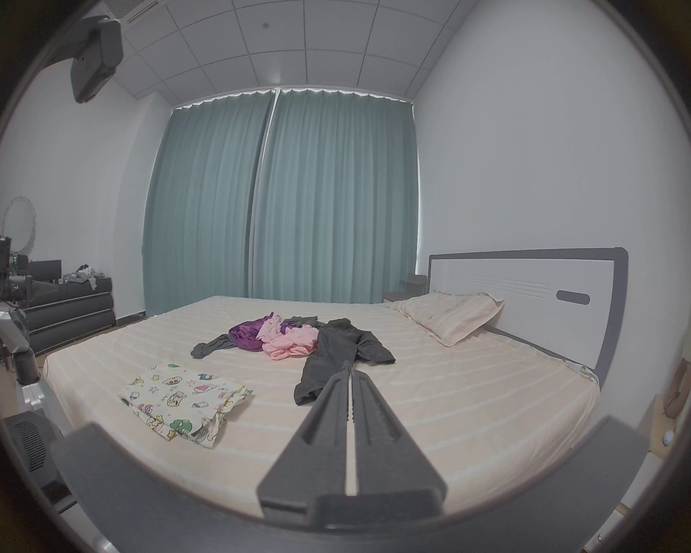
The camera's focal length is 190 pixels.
point (x=227, y=131) distance to camera (m) = 1.6
farther of point (x=459, y=300) and point (x=262, y=120) = point (x=262, y=120)
point (x=379, y=180) camera range (m) = 1.8
depth at point (x=288, y=314) (m) = 1.1
point (x=336, y=289) distance from viewpoint (m) = 1.9
